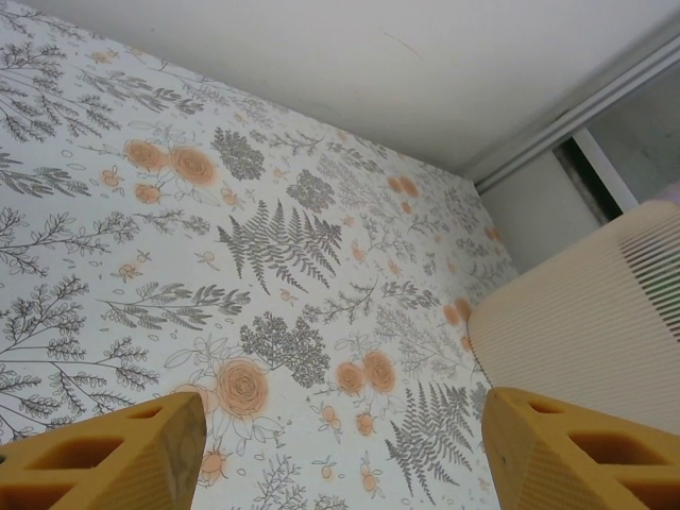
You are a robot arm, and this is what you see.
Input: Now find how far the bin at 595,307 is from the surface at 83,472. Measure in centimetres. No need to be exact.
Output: approx. 50 cm
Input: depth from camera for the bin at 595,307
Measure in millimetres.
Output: approx. 443 mm
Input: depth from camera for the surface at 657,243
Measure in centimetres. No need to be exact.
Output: approx. 40 cm
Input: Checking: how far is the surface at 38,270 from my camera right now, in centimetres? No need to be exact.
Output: approx. 24 cm
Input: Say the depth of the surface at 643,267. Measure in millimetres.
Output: approx. 411 mm
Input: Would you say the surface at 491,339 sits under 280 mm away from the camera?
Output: no
